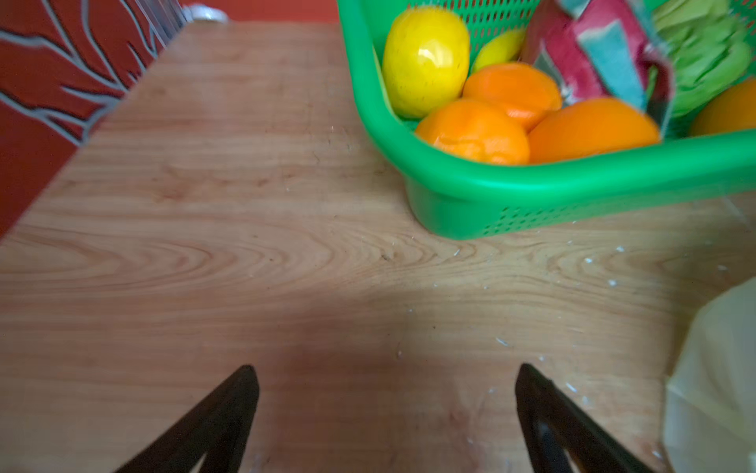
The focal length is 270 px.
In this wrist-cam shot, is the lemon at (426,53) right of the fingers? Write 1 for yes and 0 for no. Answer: 1
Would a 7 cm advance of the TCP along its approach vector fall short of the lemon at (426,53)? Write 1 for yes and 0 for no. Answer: 1
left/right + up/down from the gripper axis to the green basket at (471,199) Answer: Right: 35 mm, up: 51 mm.
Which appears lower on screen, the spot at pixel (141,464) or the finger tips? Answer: The spot at pixel (141,464).
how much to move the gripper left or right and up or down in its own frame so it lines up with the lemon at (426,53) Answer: Right: 34 mm, up: 107 mm.
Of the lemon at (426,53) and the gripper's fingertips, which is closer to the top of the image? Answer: The lemon at (426,53).
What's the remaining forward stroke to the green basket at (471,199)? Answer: About 34 mm.
